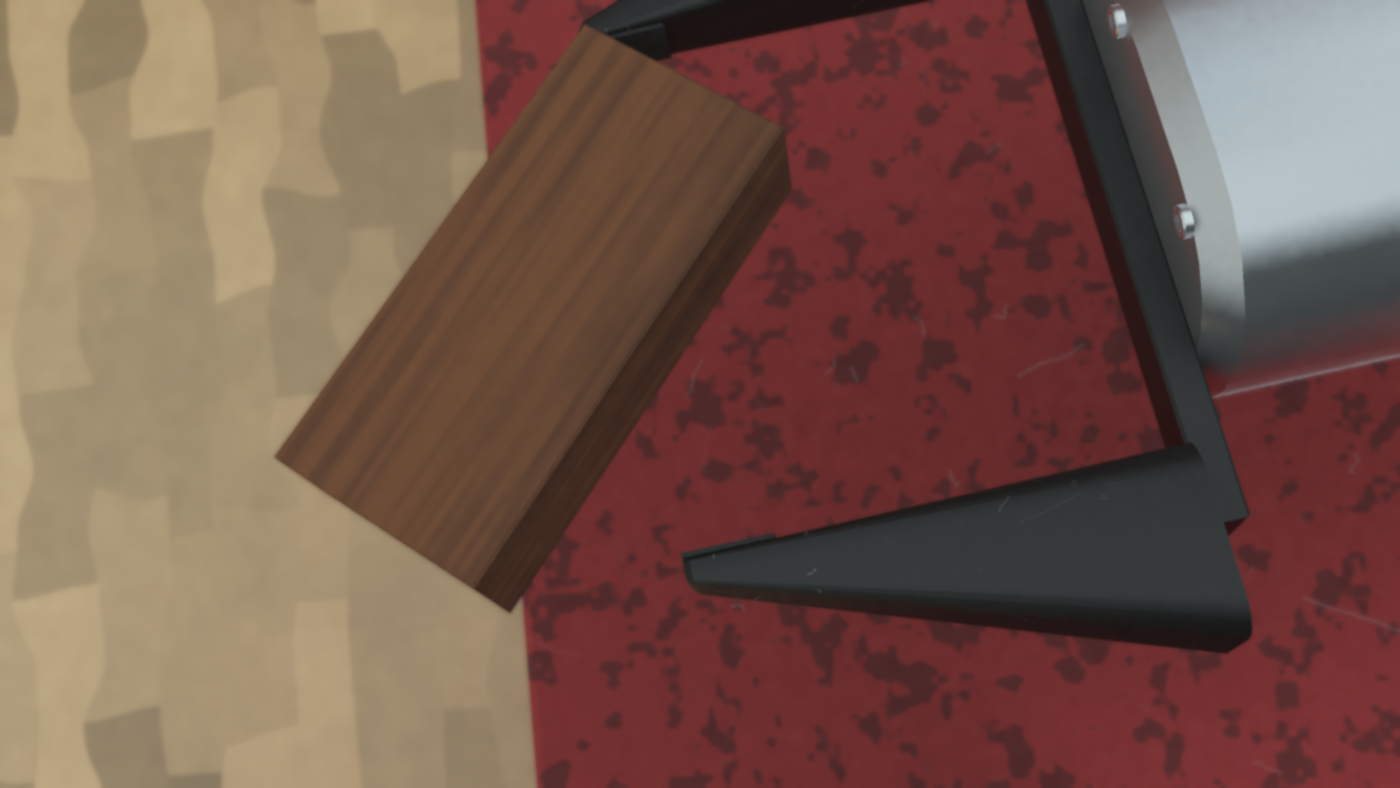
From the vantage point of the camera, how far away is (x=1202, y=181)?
21.2 cm

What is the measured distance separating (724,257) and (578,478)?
1.71 inches

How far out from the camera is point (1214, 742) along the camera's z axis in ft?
1.118

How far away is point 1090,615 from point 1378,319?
6.1 centimetres

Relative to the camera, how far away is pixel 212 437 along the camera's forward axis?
3.467 ft

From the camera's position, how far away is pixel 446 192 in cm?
109.3

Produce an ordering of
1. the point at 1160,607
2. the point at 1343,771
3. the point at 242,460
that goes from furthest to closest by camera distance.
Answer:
the point at 242,460
the point at 1343,771
the point at 1160,607

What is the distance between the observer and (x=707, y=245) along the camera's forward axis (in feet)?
0.772

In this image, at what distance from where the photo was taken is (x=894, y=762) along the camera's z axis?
0.340m

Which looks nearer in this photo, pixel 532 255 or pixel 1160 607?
pixel 1160 607

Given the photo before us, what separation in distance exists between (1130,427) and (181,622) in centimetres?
83.0

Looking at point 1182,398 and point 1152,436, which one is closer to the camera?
point 1182,398

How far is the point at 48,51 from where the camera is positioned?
3.660 feet

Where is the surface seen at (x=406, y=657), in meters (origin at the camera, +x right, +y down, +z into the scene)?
(-0.201, 0.180, 1.026)

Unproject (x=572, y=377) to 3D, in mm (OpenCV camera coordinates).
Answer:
(-20, -3, 230)

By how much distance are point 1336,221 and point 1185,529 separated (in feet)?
0.157

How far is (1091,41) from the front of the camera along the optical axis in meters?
0.243

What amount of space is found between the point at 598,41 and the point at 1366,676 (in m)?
0.231

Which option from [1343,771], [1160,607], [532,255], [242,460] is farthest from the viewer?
[242,460]

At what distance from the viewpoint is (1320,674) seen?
13.54 inches

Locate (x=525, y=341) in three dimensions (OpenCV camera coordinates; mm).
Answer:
(-27, -8, 232)

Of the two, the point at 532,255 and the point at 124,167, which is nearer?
the point at 532,255

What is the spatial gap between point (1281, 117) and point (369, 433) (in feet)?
0.464
